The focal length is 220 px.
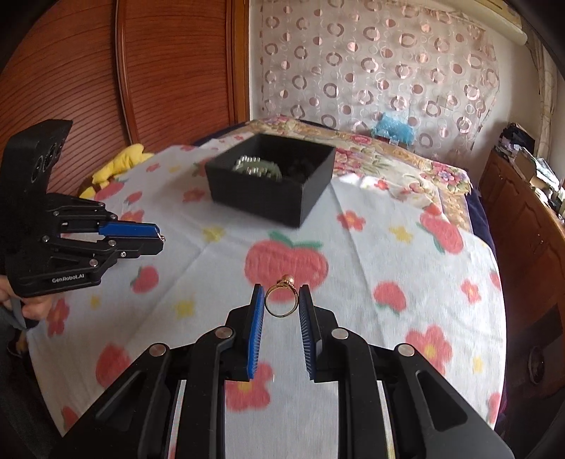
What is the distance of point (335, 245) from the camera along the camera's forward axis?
0.226 metres

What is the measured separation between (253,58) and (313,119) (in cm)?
94.8

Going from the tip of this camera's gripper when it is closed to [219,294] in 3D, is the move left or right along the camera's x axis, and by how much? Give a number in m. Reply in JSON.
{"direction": "left", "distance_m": 0.056}

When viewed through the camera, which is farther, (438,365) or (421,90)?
(421,90)

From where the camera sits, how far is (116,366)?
0.122 metres

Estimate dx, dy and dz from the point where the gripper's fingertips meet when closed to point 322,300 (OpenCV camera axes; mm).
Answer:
(34, 17, 51)

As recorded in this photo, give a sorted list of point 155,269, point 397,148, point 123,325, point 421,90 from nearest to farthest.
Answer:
point 123,325 < point 155,269 < point 397,148 < point 421,90

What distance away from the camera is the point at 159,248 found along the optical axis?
17.2cm

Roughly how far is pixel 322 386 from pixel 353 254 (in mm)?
134

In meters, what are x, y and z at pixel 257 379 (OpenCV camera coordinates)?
(-0.018, 0.102, 0.133)

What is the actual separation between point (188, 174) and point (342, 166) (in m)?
0.781

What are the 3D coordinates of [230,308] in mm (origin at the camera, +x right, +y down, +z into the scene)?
(-43, 60, 174)

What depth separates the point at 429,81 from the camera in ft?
3.721

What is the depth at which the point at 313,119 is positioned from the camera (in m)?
1.901

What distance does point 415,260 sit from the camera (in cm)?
20.9

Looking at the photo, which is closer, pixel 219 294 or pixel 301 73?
pixel 219 294

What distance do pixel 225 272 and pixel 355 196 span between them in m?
0.201

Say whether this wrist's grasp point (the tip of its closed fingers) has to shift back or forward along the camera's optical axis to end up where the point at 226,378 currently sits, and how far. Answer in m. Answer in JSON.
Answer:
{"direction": "back", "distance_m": 0.065}

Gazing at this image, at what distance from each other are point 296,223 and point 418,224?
170 millimetres

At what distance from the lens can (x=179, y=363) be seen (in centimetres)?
6.4

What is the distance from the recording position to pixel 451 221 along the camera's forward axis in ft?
2.263

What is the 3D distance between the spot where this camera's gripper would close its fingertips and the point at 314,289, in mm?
66

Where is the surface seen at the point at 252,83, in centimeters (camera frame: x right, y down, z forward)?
(-31.2, -164.6, 187.3)

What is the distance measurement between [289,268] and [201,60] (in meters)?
1.223

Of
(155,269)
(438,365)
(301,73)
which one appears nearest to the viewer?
(438,365)

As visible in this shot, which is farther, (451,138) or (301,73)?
(301,73)

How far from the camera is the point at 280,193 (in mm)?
217
